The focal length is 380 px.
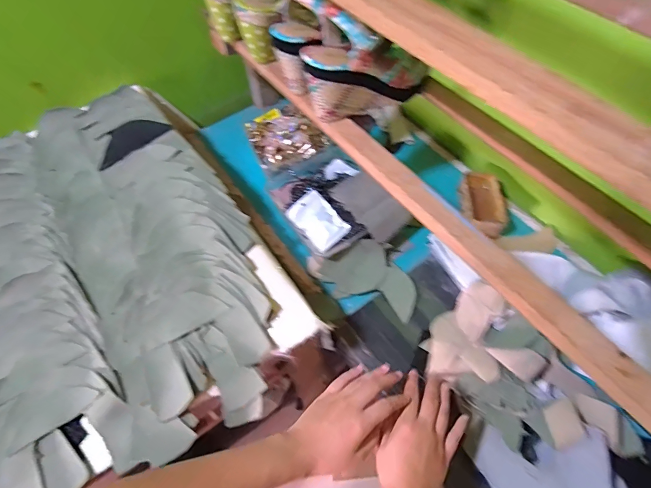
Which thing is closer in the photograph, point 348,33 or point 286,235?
point 348,33

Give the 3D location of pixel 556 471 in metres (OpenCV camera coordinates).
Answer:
(0.301, 0.298, 0.495)

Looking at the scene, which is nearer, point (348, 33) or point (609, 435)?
point (348, 33)

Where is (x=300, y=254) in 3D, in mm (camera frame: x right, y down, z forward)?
(-47, 20, 729)

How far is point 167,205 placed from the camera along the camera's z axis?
0.60 metres

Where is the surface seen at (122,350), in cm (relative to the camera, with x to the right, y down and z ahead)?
(-26.6, 13.9, 49.7)

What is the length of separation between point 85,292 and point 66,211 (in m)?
0.15

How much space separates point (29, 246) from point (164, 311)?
0.26 meters

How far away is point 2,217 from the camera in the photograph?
24.14 inches

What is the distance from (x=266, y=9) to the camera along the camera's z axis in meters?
0.54

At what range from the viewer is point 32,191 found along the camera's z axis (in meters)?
0.64

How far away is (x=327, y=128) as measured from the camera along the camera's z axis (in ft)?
1.77

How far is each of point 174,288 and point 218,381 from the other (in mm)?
140

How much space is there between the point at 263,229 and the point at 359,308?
243 millimetres

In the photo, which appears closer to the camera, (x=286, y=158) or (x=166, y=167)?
(x=166, y=167)

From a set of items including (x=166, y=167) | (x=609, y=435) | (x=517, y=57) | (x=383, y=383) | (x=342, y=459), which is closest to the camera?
(x=517, y=57)

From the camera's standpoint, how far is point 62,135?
0.71 meters

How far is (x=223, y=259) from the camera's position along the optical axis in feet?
1.79

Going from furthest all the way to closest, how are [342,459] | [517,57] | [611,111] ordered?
1. [342,459]
2. [517,57]
3. [611,111]

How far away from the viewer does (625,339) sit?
53.7 cm

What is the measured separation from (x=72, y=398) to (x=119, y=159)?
39.5cm

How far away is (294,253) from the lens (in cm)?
72.9

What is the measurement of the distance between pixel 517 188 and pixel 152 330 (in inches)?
27.38
